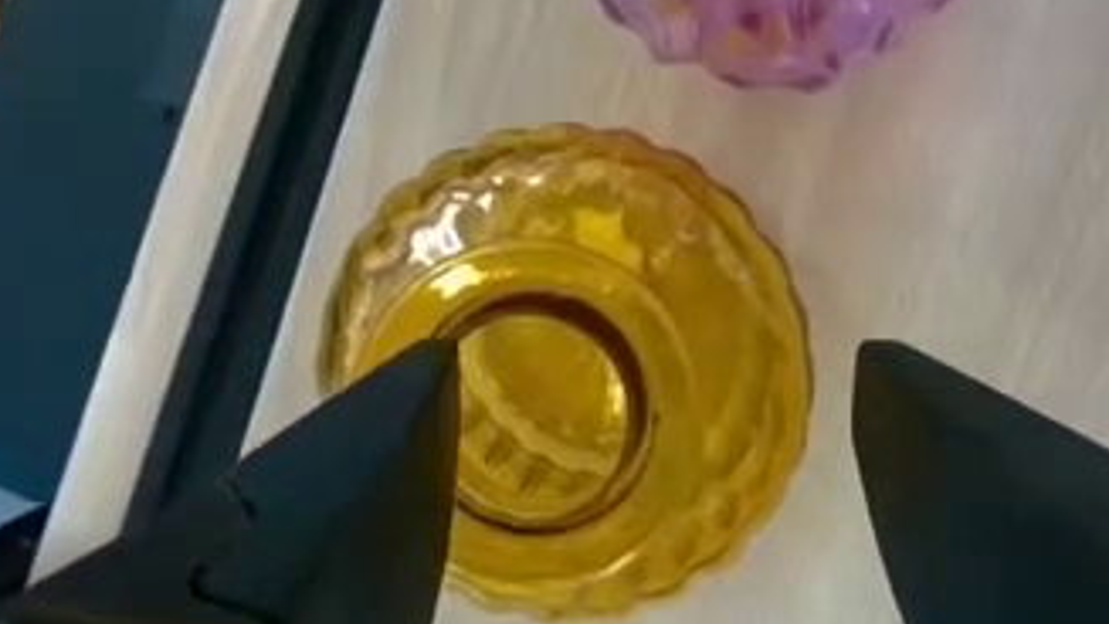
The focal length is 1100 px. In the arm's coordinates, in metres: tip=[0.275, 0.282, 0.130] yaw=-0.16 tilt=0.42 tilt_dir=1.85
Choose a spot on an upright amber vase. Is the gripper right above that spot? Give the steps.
Upright amber vase: pixel (568, 367)
Spot straight below the gripper: (680, 382)
Offset right in the image ~ -0.011 m
Offset up in the image ~ 0.001 m
Image right, in the arm's axes = (cos(yaw), sin(yaw)) = (cos(-0.16), sin(-0.16)) = (0.987, -0.159)
Image up, in the arm's axes = (-sin(yaw), cos(yaw)) = (0.159, 0.987)
Move = offset right * image right + offset up * image up = -0.011 * (0.987, -0.159) + 0.001 * (0.159, 0.987) = (-0.011, 0.003) m
Goal = tip + move = (0.275, 0.282) + (-0.011, 0.003) = (0.264, 0.285) m
Distance to move = sqrt((-0.011)**2 + 0.003**2) = 0.011 m
Lined up (within 0.02 m)? 0.011 < 0.02, so yes
